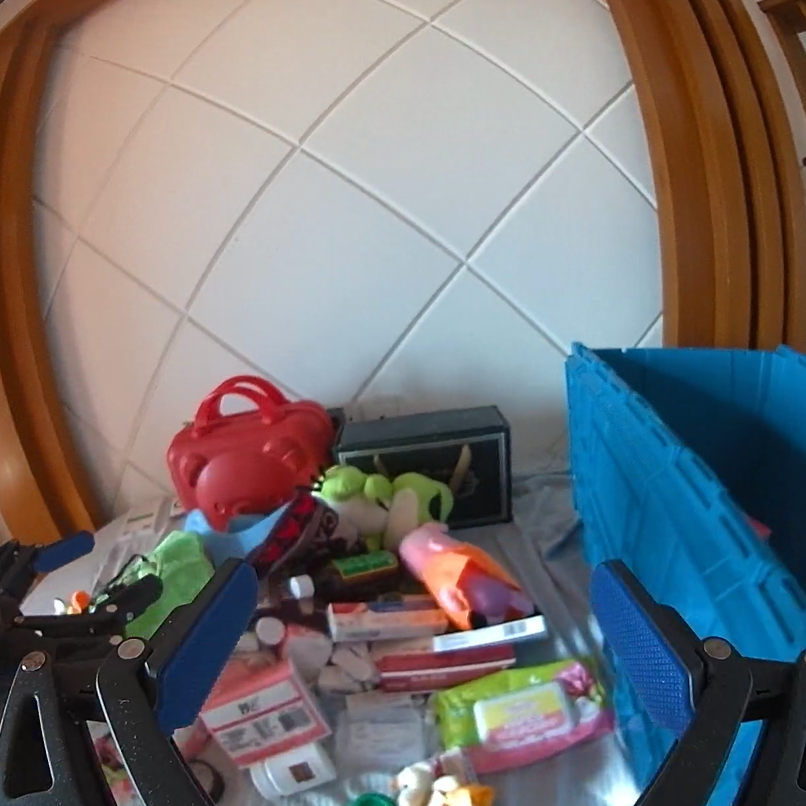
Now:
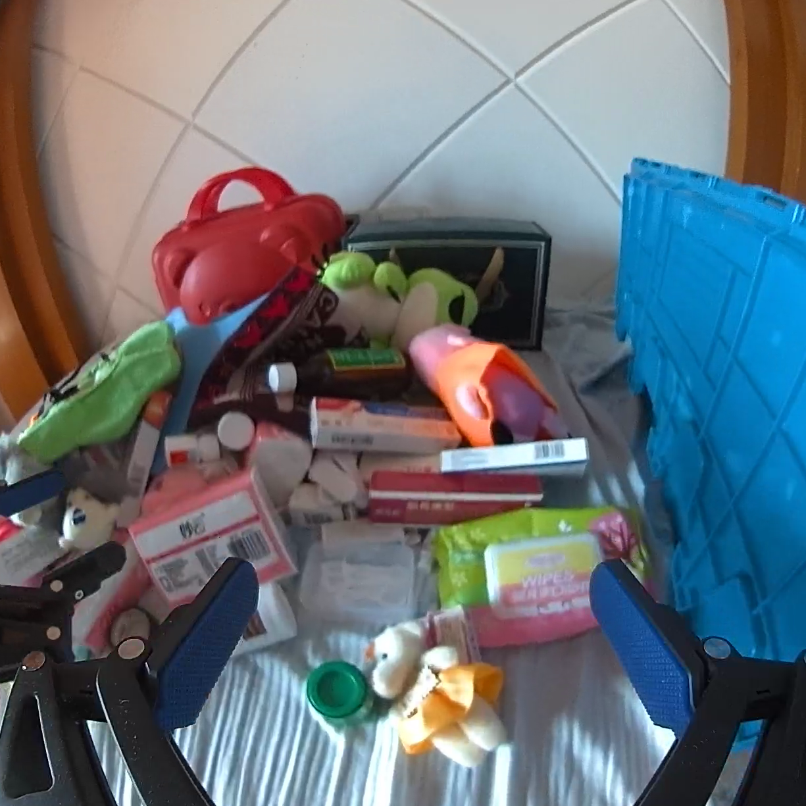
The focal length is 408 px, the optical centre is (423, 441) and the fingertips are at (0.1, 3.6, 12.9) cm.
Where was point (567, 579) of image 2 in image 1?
[538, 719]
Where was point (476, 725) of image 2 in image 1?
out of view
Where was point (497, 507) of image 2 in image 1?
[480, 673]
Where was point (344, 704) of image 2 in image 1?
out of view
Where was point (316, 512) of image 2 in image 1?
[341, 688]
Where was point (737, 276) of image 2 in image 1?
[633, 501]
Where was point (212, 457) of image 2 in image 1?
[252, 649]
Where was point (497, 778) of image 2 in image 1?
out of view
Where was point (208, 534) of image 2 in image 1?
[262, 711]
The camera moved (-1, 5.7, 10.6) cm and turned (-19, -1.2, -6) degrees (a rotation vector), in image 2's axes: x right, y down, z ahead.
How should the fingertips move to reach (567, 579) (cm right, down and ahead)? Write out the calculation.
Match in image 1: (538, 719)
Lens distortion: too large to triangulate
Depth ≈ 26.6 cm
Right of the camera ≈ 10.3 cm
Down from the camera ≈ 9.8 cm
Offset = (right, down, depth) − fingertips = (10.3, 9.8, 26.6) − (0.1, 3.6, 12.9) = (10.2, 6.2, 13.7) cm
Between the fingers? no
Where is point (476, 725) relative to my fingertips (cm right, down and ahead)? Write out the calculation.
Match in image 1: out of view, so can't triangulate
Depth ≈ 18.2 cm
Right of the camera ≈ 2.9 cm
Down from the camera ≈ 15.5 cm
Offset = (right, down, depth) − fingertips = (2.9, 15.5, 18.2) − (0.1, 3.6, 12.9) = (2.8, 11.9, 5.3) cm
Between the fingers? no
